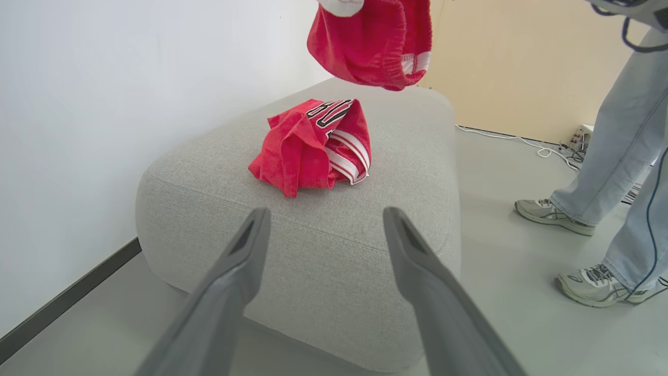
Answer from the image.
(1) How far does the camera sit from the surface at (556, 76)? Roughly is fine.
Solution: roughly 59 in
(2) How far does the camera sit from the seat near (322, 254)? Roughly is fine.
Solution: roughly 15 in
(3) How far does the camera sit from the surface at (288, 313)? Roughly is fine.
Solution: roughly 17 in
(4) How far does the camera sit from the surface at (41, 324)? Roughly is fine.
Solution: roughly 20 in
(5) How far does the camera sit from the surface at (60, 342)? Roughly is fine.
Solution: roughly 20 in
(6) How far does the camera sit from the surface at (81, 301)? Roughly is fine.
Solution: roughly 23 in
